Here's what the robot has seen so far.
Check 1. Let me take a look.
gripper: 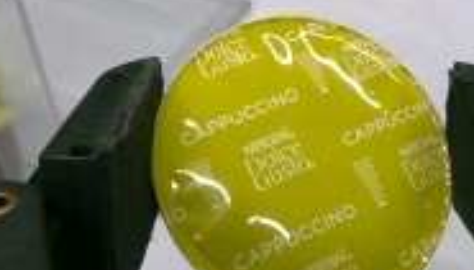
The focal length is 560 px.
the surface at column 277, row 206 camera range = 8.5 cm
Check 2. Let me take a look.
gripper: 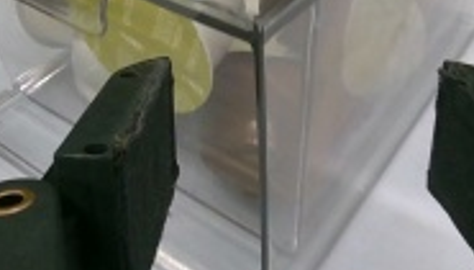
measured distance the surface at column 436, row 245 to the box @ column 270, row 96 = 11.7 cm
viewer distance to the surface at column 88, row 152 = 7.1 cm
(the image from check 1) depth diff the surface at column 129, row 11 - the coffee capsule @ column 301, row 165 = 14.4 cm
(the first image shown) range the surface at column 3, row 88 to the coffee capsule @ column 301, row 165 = 13.1 cm
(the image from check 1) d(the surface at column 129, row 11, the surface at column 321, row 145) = 16.3 cm
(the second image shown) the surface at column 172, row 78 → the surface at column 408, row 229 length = 12.4 cm
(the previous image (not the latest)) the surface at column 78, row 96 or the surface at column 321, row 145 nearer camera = The surface at column 321, row 145
